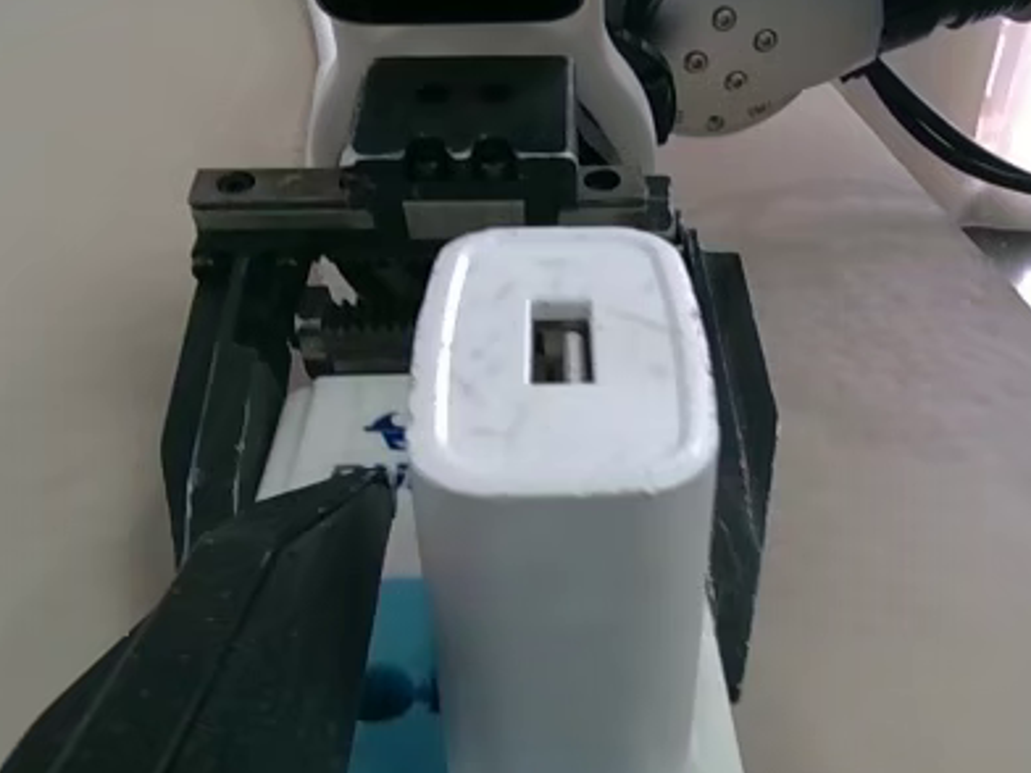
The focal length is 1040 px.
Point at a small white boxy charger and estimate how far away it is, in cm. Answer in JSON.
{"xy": [561, 358], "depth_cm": 9.3}
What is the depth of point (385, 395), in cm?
14.7
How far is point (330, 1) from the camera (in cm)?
15.6
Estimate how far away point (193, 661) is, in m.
0.066
